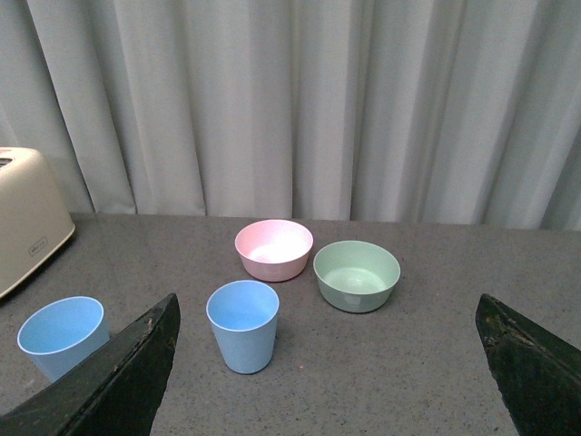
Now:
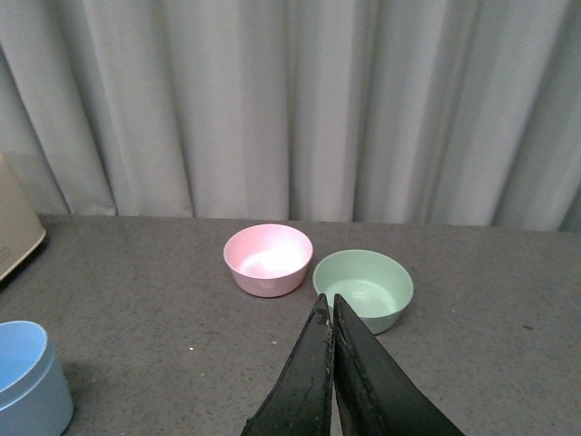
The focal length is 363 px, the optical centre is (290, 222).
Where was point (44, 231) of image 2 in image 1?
[73, 226]
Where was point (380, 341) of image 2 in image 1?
[372, 318]
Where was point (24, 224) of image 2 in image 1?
[59, 218]
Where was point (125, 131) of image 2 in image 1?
[149, 136]
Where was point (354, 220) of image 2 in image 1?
[351, 218]
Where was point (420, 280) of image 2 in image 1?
[409, 268]
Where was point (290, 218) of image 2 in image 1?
[294, 216]
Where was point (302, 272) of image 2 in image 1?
[304, 258]
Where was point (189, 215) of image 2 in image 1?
[202, 214]
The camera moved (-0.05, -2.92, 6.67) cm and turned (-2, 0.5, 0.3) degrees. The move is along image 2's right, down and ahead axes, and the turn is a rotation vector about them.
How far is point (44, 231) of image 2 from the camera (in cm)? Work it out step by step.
In image 1: (73, 226)
Lens distortion: small
With the camera's turn undone = (73, 226) rotated by (2, -0.5, -0.3) degrees = (69, 214)
Shift in x = 69 − 44 = 25 px
Pixels from centre = 69 − 290 = -221 px
Depth = (focal length × move right − pixels from centre × move ahead) / shift = (363 × (-0.05) − (-221) × 6.67) / 25 = (-18.15 − (-1474.07)) / 25 = 1455.92 / 25 = 58.2 cm
